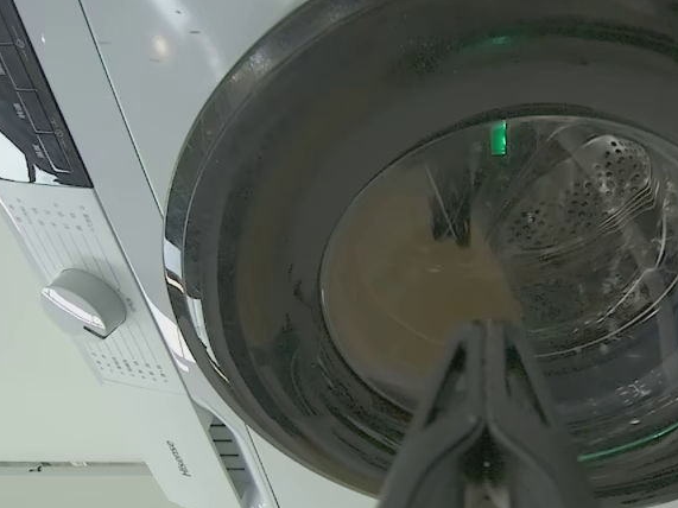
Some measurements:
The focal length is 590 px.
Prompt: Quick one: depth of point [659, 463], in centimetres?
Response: 44.7 cm

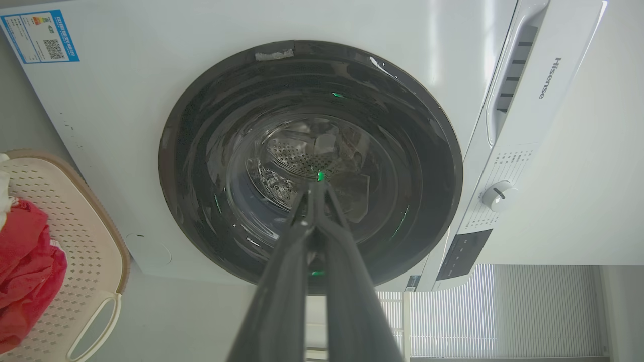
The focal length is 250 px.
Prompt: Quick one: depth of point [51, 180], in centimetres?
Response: 33.7 cm

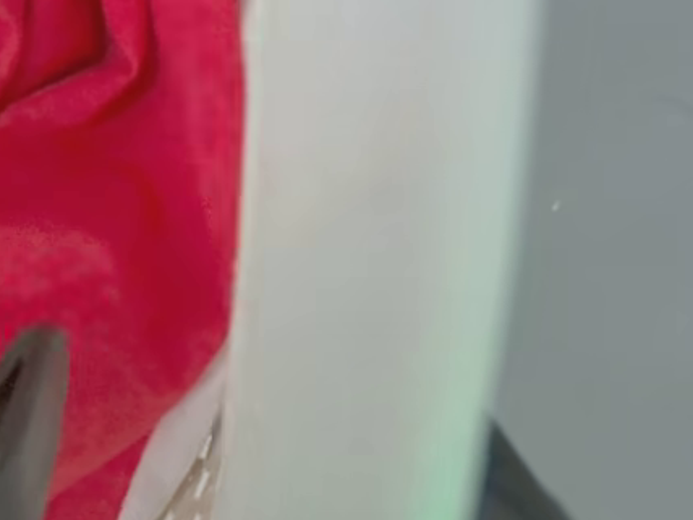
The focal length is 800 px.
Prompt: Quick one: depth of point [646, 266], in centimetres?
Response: 21.7 cm

